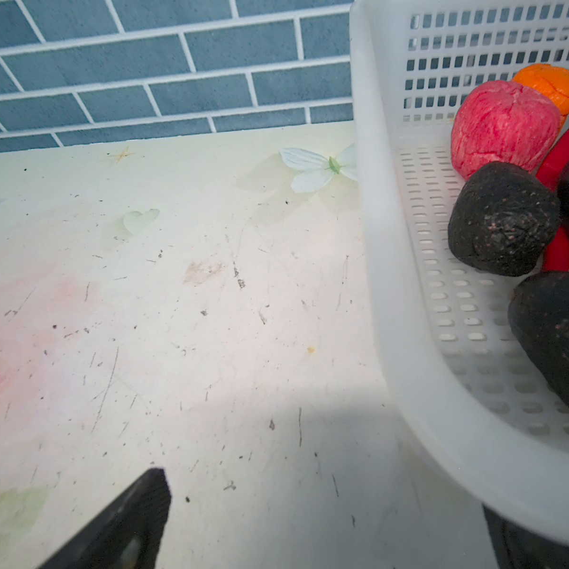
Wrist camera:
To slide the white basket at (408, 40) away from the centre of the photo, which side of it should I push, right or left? left
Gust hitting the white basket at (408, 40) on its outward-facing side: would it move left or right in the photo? left
